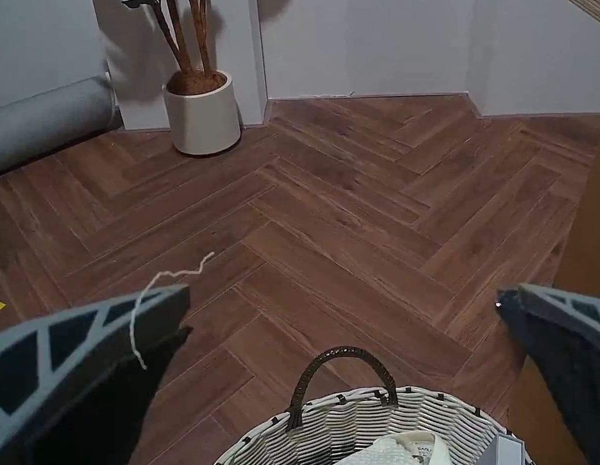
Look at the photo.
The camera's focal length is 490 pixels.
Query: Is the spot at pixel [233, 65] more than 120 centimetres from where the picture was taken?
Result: yep
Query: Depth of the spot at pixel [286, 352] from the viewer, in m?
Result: roughly 0.999 metres
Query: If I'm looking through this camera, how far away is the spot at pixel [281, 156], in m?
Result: roughly 1.539 metres
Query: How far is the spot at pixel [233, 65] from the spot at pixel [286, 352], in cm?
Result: roughly 100.1 centimetres
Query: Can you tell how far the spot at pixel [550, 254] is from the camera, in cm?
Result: roughly 113.5 centimetres
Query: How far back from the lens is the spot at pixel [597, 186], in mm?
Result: roughly 496 millimetres
